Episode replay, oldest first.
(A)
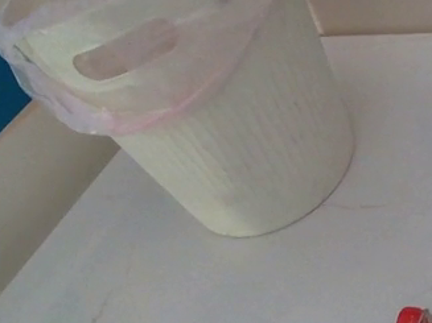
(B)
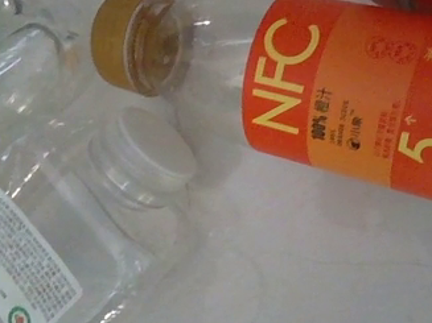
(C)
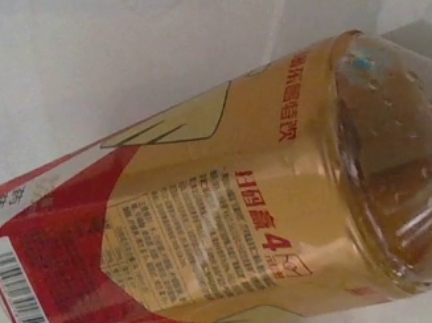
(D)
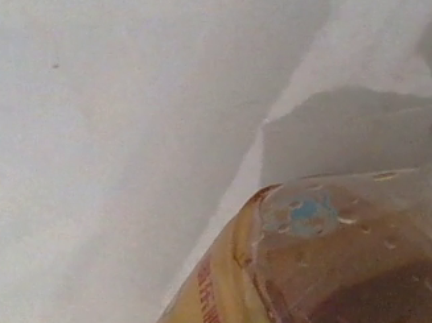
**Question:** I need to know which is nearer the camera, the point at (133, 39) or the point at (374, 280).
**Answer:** the point at (374, 280)

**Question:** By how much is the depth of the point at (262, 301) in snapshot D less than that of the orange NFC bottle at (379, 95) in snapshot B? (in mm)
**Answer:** 71 mm

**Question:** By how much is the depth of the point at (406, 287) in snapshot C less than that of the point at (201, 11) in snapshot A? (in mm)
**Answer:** 274 mm

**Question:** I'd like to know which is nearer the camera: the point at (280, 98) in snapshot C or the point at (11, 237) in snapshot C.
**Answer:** the point at (280, 98) in snapshot C

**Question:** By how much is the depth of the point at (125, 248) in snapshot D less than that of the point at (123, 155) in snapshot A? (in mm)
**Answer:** 677 mm

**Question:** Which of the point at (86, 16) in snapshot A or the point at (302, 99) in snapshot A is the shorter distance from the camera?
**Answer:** the point at (86, 16) in snapshot A

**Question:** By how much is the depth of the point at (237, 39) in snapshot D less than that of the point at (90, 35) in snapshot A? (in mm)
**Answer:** 273 mm

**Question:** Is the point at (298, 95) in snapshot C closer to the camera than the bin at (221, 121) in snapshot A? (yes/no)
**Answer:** yes

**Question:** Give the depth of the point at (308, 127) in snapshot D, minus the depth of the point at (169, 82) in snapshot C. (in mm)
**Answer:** -81 mm

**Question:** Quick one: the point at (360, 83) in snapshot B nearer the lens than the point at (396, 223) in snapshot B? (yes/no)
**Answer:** yes

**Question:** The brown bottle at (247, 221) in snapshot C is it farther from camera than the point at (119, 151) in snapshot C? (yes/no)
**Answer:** no

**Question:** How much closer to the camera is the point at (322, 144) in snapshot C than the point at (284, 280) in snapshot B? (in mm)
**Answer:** 126 mm

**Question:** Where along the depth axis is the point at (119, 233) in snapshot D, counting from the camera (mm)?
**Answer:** ~152 mm

